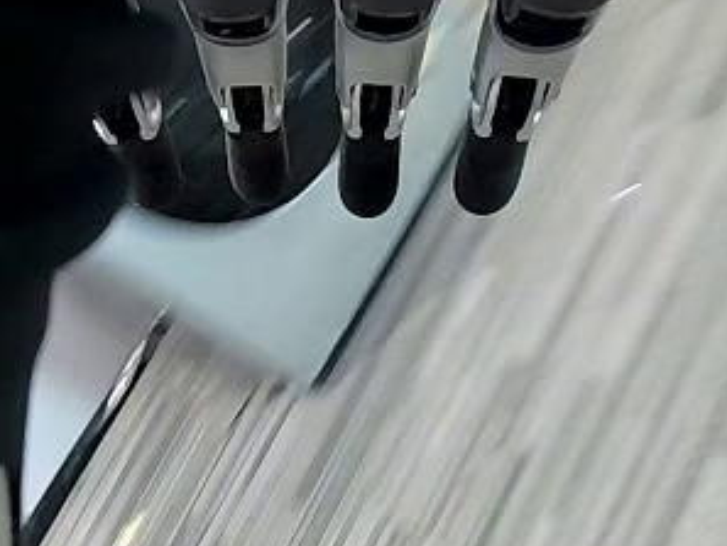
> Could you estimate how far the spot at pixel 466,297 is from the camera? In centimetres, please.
Around 105.8 centimetres.
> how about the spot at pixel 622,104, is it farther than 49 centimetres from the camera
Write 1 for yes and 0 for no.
1
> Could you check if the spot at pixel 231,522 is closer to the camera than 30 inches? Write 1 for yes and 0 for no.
0
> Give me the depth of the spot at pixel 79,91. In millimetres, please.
Looks like 64 millimetres.
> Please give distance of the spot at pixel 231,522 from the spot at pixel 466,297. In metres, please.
I get 0.483 metres.
